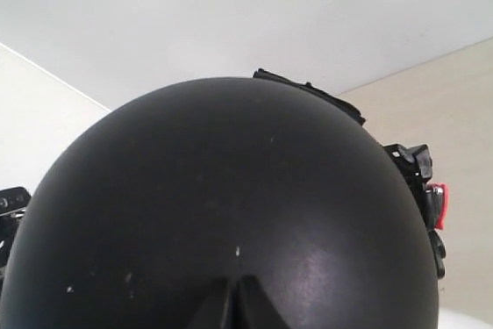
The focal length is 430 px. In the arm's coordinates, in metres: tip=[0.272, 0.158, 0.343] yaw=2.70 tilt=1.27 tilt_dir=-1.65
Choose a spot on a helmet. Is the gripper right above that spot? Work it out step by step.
Helmet: pixel (221, 258)
Spot straight below the gripper: (232, 308)
Offset right in the picture ≈ 0.013 m (measured parallel to the ground, though from here the point appears left of the landing spot)
Offset up in the picture ≈ 0.004 m
Picture right, in the arm's axes = (cos(yaw), sin(yaw)) = (cos(2.70), sin(2.70)) = (-0.904, 0.427)
Picture up, in the arm's axes = (-sin(yaw), cos(yaw)) = (-0.427, -0.904)
Move = offset right · picture right + offset up · picture up = 0.013 · (-0.904, 0.427) + 0.004 · (-0.427, -0.904) = (-0.013, 0.002) m
New position = tip + move = (0.272, 0.158) + (-0.013, 0.002) = (0.259, 0.160) m
Distance to move = √((-0.013)² + 0.002²) = 0.013 m
Lined up (within 0.02 m)? 0.013 < 0.02, so yes
